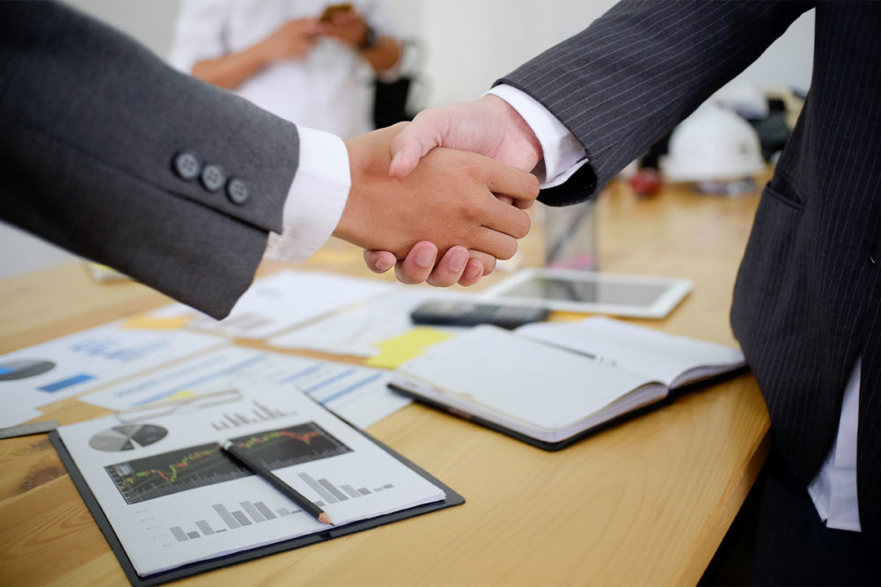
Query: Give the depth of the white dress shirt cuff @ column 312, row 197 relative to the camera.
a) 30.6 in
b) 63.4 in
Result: a)
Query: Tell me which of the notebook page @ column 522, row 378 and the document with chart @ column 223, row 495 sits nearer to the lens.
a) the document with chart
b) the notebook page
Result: a)
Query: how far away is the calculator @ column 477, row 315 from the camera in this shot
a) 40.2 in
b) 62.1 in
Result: a)
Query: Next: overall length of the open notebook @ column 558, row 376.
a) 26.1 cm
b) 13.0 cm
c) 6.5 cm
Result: a)
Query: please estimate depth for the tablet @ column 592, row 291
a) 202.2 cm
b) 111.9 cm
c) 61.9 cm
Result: b)
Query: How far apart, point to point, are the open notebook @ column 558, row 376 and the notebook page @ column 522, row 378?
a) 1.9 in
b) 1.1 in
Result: b)
